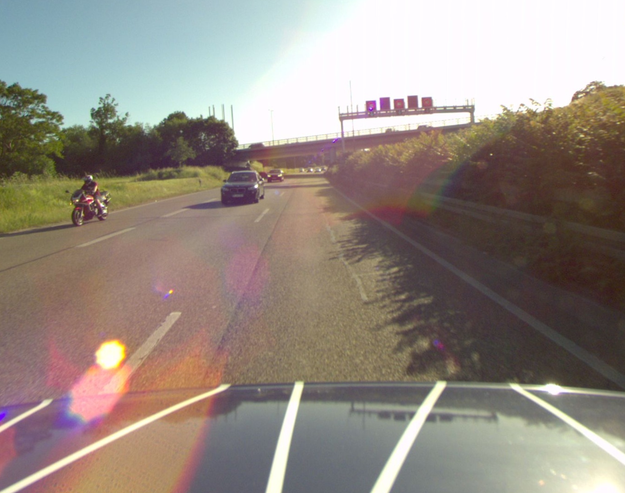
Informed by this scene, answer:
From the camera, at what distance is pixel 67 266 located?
26.1 ft

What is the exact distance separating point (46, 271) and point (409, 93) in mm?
51119

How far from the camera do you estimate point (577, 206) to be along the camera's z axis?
554cm

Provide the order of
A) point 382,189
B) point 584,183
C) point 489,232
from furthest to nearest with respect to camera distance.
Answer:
point 382,189 → point 489,232 → point 584,183

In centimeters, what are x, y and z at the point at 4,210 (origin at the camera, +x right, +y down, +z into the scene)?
(-1218, -144, 1628)

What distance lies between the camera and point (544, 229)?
6690mm

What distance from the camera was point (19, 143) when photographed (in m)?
57.7

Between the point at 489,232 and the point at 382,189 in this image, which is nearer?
the point at 489,232

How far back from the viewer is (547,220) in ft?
21.2

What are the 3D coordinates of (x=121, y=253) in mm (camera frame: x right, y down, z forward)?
(-4138, 120, 9151)

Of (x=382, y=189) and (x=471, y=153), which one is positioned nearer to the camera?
(x=471, y=153)

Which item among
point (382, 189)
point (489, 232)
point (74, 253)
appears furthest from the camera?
point (382, 189)

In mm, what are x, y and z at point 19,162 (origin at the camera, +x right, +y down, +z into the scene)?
(-40099, -11441, 55237)

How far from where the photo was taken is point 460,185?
8.79 meters

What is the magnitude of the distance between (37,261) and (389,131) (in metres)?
73.3

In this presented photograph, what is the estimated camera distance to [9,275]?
7.46 meters

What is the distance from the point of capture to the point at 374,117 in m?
52.5

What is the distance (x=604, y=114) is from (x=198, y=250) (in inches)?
298

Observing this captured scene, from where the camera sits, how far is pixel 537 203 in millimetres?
6337

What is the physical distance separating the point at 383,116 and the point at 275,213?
4133 cm

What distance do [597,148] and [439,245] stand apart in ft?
12.2

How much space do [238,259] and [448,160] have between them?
5996 mm

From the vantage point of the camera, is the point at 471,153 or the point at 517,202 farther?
the point at 471,153
